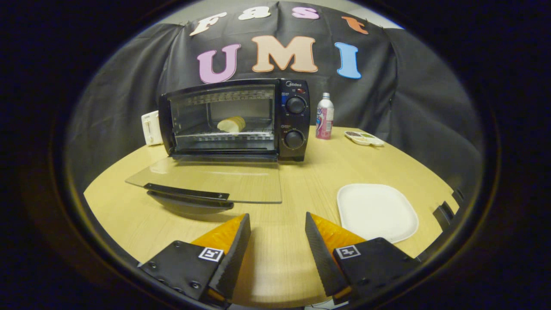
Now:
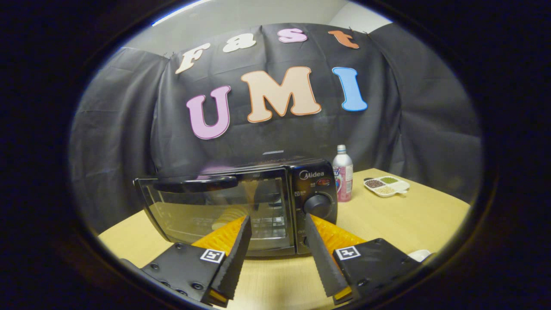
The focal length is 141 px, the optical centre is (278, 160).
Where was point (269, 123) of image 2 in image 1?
[270, 74]
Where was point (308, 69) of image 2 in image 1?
[312, 40]
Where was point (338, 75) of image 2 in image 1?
[339, 48]
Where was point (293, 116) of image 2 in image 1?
[292, 71]
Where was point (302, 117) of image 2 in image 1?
[300, 73]
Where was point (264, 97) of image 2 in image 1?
[269, 54]
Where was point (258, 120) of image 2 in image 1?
[261, 70]
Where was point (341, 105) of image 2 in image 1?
[336, 71]
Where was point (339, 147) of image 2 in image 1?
[324, 94]
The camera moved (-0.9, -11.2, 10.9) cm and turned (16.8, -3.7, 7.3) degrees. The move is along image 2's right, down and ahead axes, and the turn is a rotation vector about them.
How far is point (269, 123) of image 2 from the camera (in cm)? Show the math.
Same point in image 1: (270, 74)
Lens distortion: too large to triangulate
Estimated depth: about 63.1 cm
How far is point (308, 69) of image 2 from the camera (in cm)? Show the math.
Same point in image 1: (312, 40)
Lens distortion: too large to triangulate
Estimated depth: about 56.2 cm
